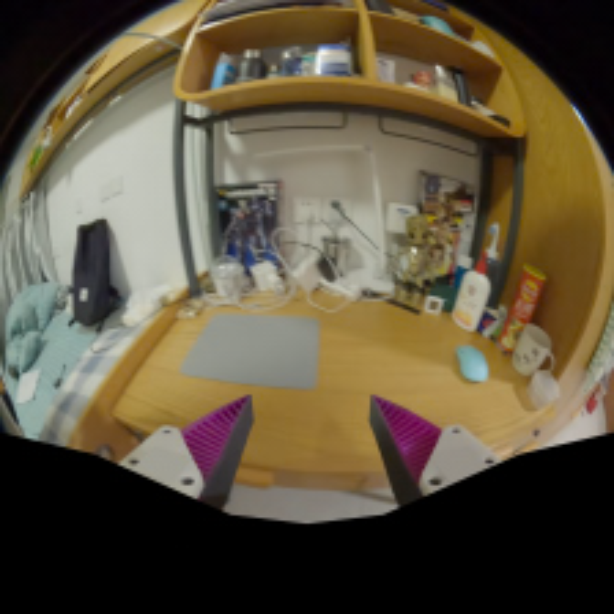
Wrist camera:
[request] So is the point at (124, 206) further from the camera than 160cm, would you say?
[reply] no
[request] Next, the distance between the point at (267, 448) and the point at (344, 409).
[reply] 13.4cm
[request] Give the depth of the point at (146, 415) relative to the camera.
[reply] 31.0cm
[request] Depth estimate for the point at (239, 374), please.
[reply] 41.4cm
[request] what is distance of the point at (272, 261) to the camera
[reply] 72.0cm
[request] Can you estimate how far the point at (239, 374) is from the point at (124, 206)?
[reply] 89.0cm
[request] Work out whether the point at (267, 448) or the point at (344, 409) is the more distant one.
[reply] the point at (344, 409)
